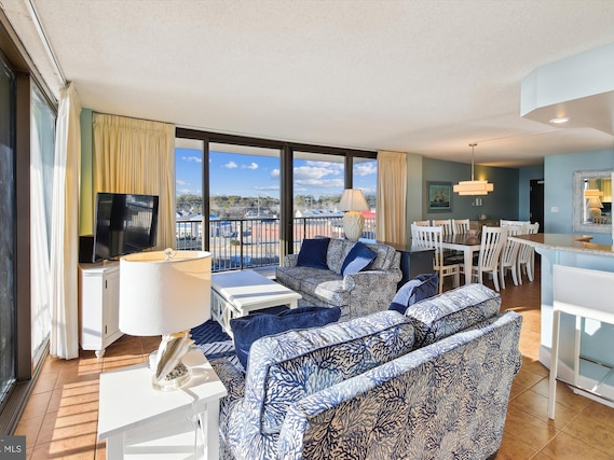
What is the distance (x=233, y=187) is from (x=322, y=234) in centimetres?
204

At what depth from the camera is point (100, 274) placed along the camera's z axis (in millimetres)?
2956

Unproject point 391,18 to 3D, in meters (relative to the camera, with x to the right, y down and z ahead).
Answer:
(0.48, -1.22, 1.95)

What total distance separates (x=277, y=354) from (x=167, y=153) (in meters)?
3.83

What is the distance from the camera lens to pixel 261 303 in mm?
3025

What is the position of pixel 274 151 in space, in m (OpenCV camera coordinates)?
(-0.57, -1.36, 5.79)

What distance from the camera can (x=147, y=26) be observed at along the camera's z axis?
79.3 inches

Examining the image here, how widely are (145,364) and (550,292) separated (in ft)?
10.1

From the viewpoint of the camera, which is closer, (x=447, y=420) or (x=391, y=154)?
(x=447, y=420)

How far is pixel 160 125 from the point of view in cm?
421

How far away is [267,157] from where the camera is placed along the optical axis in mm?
6105

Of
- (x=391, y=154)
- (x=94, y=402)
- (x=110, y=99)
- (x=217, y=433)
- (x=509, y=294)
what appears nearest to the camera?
(x=217, y=433)

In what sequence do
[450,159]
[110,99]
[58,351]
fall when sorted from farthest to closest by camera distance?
[450,159] → [110,99] → [58,351]

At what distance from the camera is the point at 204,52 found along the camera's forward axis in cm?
235

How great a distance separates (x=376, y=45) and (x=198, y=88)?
1.67 metres

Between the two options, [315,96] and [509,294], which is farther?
[509,294]

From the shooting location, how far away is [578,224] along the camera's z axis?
22.1 ft

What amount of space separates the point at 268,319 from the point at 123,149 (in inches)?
137

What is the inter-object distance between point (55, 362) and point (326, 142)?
4633 mm

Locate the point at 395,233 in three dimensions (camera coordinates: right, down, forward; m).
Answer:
(1.73, 0.06, 6.65)

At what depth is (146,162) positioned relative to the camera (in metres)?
4.11

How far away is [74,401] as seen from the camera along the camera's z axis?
2263mm

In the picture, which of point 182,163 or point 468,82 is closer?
point 468,82
